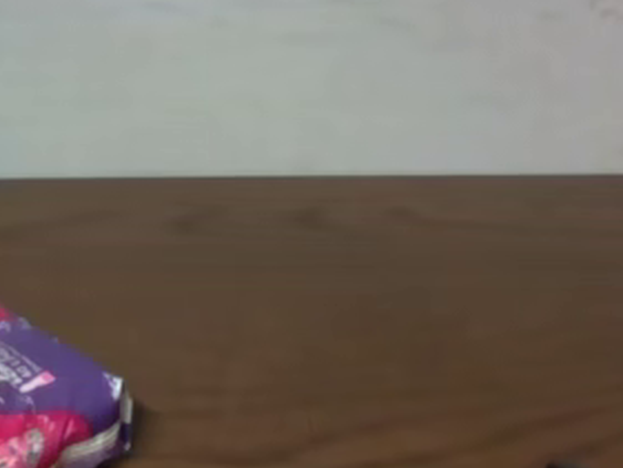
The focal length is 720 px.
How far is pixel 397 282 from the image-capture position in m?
0.481

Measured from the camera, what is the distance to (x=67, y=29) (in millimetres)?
516

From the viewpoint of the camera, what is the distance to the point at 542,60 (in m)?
0.587

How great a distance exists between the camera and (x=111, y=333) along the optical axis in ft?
1.322

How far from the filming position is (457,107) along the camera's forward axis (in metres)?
0.595

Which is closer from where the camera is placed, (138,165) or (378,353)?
(378,353)

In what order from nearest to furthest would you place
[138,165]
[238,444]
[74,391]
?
1. [74,391]
2. [238,444]
3. [138,165]

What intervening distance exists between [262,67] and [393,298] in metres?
0.206

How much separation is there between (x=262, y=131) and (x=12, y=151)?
0.203 meters

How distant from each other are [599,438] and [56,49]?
16.89 inches

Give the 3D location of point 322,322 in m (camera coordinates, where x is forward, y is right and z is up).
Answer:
(0.432, 0.005, -0.053)

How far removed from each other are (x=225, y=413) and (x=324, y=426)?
4.9cm

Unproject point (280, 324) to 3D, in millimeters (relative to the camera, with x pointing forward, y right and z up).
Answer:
(428, -20, -54)

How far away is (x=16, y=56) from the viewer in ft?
1.702

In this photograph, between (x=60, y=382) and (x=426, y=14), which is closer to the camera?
(x=60, y=382)

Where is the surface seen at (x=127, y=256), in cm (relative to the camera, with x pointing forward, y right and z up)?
(48.2, -12.6, -1.5)

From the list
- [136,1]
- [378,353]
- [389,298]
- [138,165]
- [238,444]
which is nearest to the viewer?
[238,444]

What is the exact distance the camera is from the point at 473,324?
446 mm

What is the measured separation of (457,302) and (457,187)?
17.5cm

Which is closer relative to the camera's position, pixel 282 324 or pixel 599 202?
pixel 282 324

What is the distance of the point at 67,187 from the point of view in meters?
0.574

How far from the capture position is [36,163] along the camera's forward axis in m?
0.563

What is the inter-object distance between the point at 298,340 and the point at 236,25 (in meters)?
0.248
